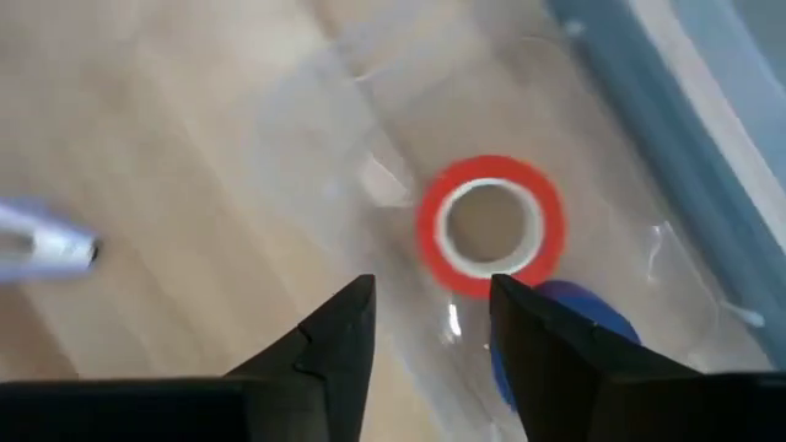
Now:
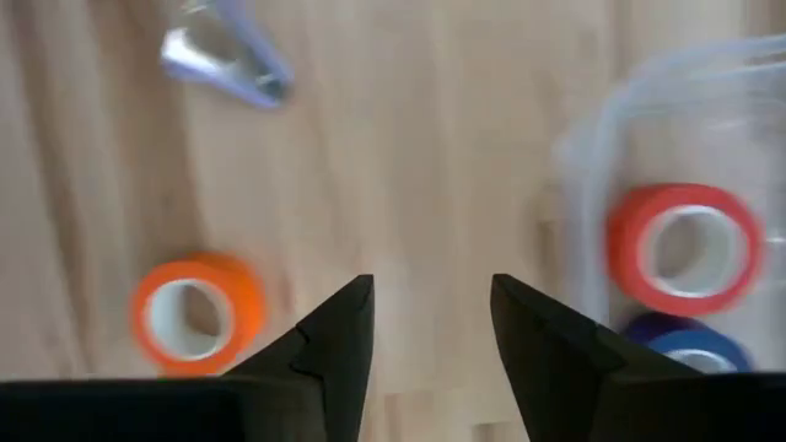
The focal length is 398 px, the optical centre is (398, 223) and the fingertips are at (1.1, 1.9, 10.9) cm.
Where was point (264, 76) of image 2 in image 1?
[68, 246]
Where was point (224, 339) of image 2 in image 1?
out of view
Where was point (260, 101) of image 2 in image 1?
[81, 269]
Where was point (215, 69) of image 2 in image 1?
[23, 262]
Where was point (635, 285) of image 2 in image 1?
[452, 278]
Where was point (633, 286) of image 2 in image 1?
[451, 280]
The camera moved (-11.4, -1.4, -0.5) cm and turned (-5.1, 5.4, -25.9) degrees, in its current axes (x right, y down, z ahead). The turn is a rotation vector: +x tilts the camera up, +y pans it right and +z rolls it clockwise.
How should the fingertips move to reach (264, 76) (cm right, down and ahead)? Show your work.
Same point in image 1: (68, 246)
Lens distortion: small
Corrected for the turn = (68, 246) rotated by (5.1, -5.4, 25.9) degrees = (29, 41)
Shift in x = 29 - 264 = -235 px
Pixels from centre = 29 - 398 = -369 px
Depth = (focal length × move right - pixels from centre × move ahead) / shift = (398 × (-11.4) - (-369) × (-0.5)) / (-235) = (-4537.2 - 184.5) / (-235) = -4721.7 / (-235) = 20.1 cm
Right of the camera = (x - centre x) × depth / focal length = (264 - 398) × 20.1 / 398 = -6.8 cm
Down from the camera = (y - centre y) × depth / focal length = (76 - 223) × 20.1 / 398 = -7.4 cm
From the fingertips = (right, down, depth) - fingertips = (-6.8, -7.4, 20.1) - (1.1, 1.9, 10.9) = (-7.9, -9.3, 9.2) cm
Between the fingers? no
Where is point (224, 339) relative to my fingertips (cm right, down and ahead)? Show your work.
Same point in image 1: out of view, so can't triangulate
Estimated depth ≈ 20.1 cm
Right of the camera = (x - centre x) × depth / focal length = (224 - 398) × 20.1 / 398 = -8.8 cm
Down from the camera = (y - centre y) × depth / focal length = (339 - 223) × 20.1 / 398 = 5.9 cm
From the fingertips = (right, down, depth) - fingertips = (-8.8, 5.9, 20.1) - (1.1, 1.9, 10.9) = (-9.9, 4.0, 9.2) cm
Between the fingers? no
